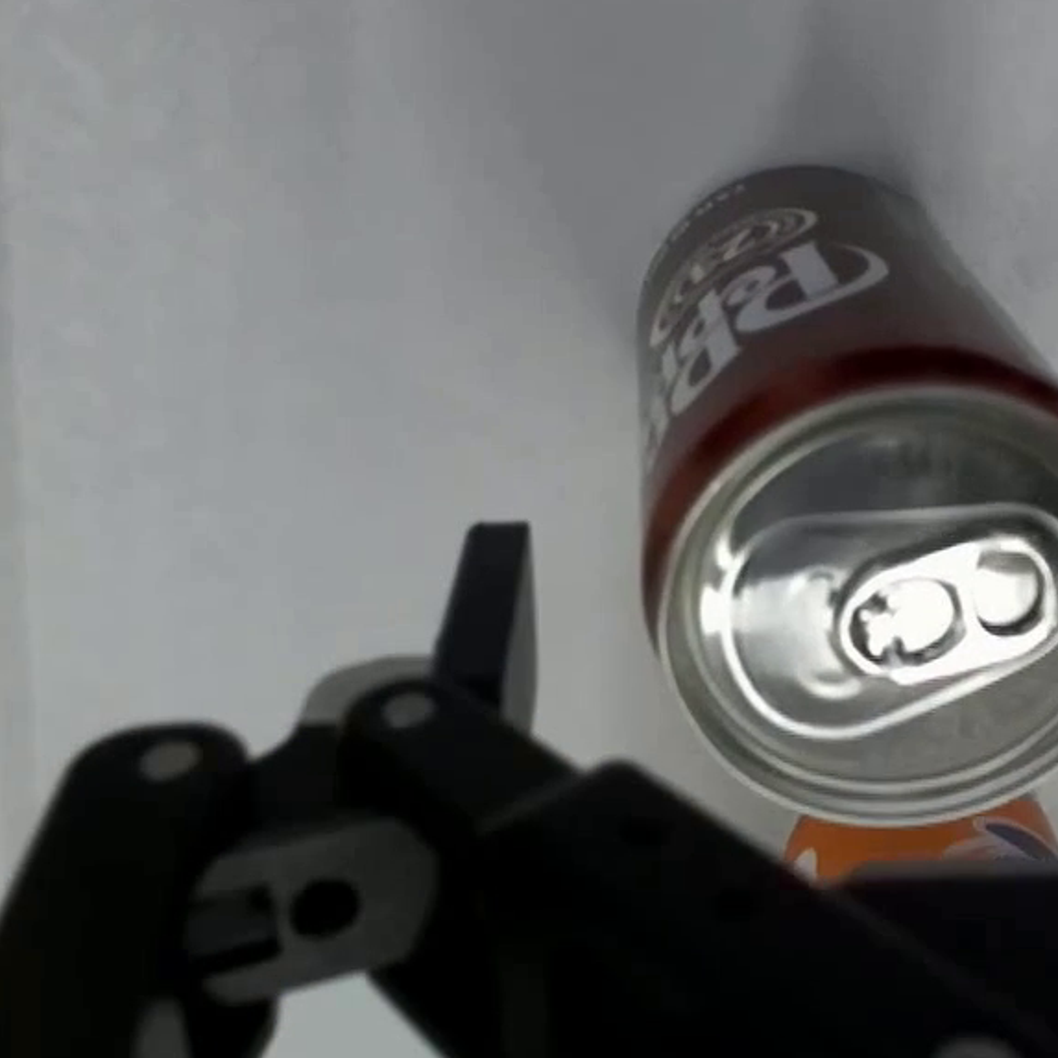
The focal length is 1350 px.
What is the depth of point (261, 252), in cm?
23.8
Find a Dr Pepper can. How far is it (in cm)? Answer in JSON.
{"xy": [898, 554], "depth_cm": 14.5}
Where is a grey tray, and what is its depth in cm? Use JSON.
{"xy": [283, 60], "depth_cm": 22.6}
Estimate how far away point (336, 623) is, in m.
0.27
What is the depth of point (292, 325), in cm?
24.3
